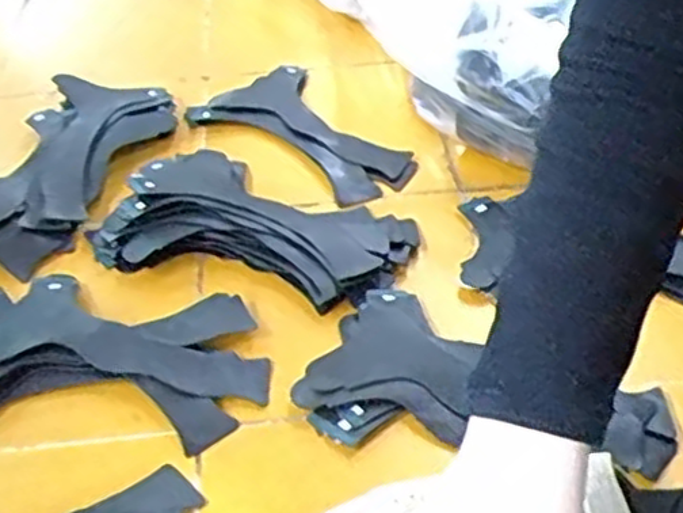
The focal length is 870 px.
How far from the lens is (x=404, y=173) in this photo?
0.69m

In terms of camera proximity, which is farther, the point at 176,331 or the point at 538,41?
the point at 538,41

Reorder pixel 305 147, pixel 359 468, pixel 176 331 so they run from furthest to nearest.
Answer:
pixel 305 147, pixel 176 331, pixel 359 468

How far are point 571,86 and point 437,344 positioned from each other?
233 millimetres

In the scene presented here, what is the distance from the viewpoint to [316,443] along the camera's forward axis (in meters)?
0.51

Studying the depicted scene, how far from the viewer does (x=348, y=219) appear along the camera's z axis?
63.6 centimetres

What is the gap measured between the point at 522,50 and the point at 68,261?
0.37 metres

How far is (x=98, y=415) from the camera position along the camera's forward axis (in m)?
0.54

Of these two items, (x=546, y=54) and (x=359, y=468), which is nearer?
(x=359, y=468)

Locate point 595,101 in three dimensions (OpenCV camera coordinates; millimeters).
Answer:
(99, -60, 340)

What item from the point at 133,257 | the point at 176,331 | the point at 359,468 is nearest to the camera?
the point at 359,468

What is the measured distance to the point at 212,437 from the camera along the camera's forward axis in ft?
1.72

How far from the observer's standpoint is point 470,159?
28.02 inches

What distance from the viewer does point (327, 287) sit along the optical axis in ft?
1.93

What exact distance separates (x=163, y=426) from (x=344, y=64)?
1.370ft

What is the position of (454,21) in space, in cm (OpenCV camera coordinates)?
(11.8, -24.4, 90.7)

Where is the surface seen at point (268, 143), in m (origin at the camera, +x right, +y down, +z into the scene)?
(-0.060, -0.094, 0.726)

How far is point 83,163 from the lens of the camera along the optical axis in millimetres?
693

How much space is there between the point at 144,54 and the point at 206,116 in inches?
9.64

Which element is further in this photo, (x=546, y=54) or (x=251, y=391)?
(x=546, y=54)

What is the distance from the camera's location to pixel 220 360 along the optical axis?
1.800ft

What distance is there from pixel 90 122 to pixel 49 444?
11.79 inches

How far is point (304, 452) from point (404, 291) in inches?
5.58
